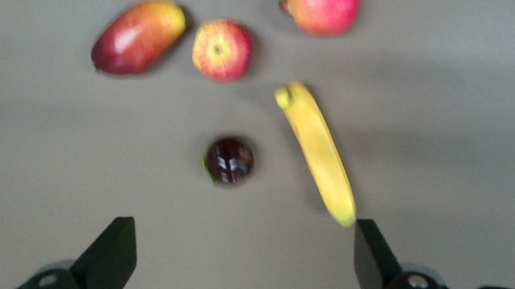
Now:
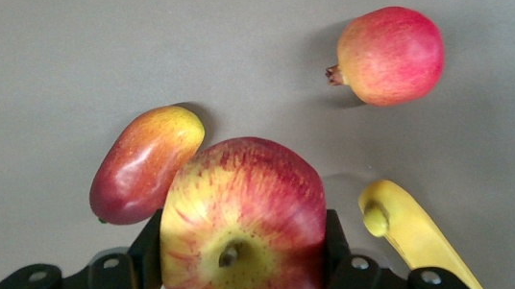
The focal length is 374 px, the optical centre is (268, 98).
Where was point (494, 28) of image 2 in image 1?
[402, 5]
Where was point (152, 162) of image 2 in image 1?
[144, 35]
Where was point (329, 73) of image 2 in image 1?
[280, 2]
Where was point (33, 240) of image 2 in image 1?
[36, 80]
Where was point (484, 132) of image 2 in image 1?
[378, 76]
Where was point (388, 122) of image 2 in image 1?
[316, 53]
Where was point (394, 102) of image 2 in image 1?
[318, 31]
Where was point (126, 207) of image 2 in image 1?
[118, 63]
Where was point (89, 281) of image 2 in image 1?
on the gripper
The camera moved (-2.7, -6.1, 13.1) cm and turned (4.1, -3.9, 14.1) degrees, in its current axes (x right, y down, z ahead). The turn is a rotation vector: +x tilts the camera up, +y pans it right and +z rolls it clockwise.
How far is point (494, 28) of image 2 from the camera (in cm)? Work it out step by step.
Same point in image 1: (402, 5)
Lens distortion: small
With the camera's turn undone = (402, 5) rotated by (-4.1, 3.9, -14.1) degrees = (405, -2)
Parallax in x = 405 - 494 = -89 px
Pixels from centre = 405 - 268 = 137 px
Depth = (focal length * move right - pixels from centre * move ahead) / parallax = (374 * (-2.7) - 137 * 13.1) / (-89) = (-1009.8 - 1794.7) / (-89) = -2804.5 / (-89) = 31.5 cm
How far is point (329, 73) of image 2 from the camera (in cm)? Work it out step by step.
Same point in image 1: (280, 2)
Lens distortion: small
With the camera's turn undone = (280, 2) rotated by (-4.1, 3.9, -14.1) degrees = (285, 26)
Parallax in y = 26 - 73 = -47 px
Pixels from centre = 26 - 98 = -72 px
Depth = (focal length * move down - pixels from centre * move ahead) / parallax = (374 * (-6.1) - (-72) * 13.1) / (-47) = (-2281.4 - (-943.2)) / (-47) = -1338.2 / (-47) = 28.5 cm
